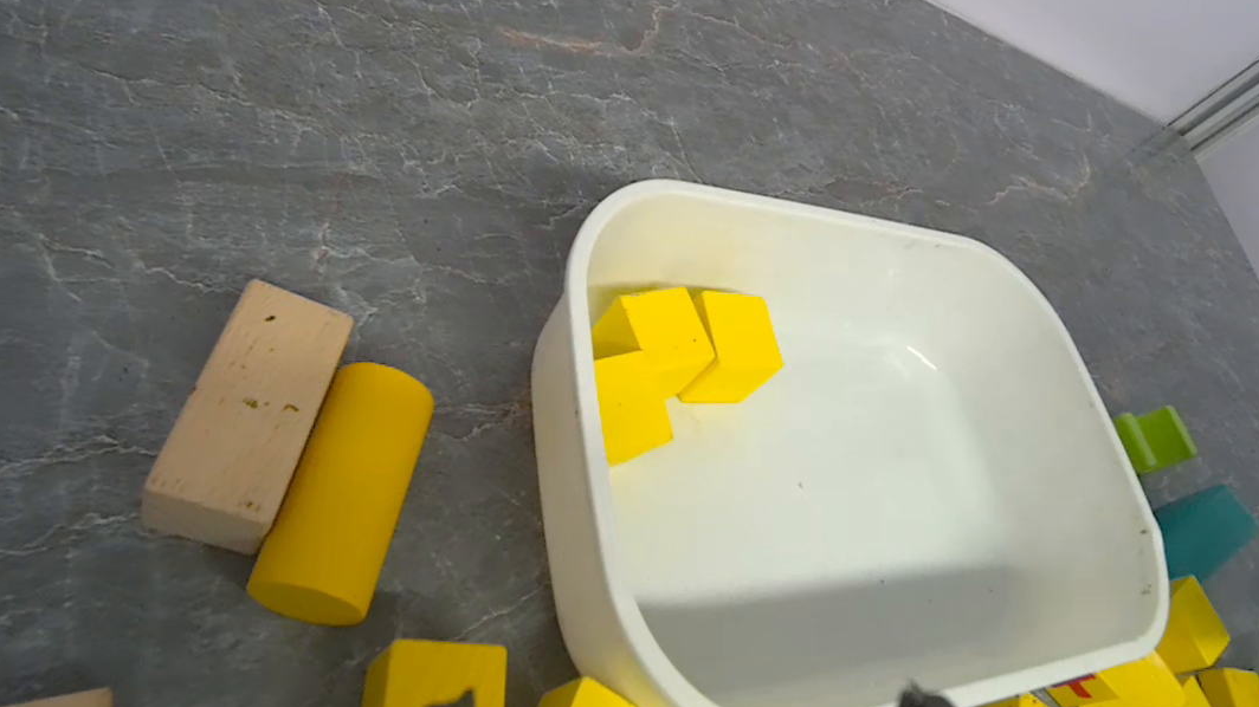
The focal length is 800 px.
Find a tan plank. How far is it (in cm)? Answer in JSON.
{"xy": [213, 491], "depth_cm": 19.2}
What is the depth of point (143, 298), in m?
0.232
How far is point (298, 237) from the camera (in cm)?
26.5
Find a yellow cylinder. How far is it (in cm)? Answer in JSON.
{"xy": [323, 545], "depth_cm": 19.9}
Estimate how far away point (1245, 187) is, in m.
0.766
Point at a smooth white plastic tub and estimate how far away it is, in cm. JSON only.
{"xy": [891, 525], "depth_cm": 33.5}
